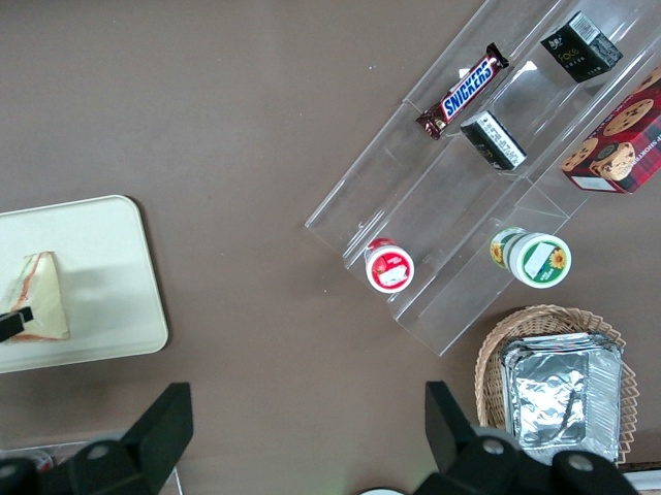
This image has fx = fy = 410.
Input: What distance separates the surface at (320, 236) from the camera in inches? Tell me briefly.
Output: 24.5 inches.
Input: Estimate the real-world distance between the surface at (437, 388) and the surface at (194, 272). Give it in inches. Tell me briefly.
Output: About 22.3 inches apart.
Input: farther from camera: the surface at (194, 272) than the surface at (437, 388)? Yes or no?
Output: Yes
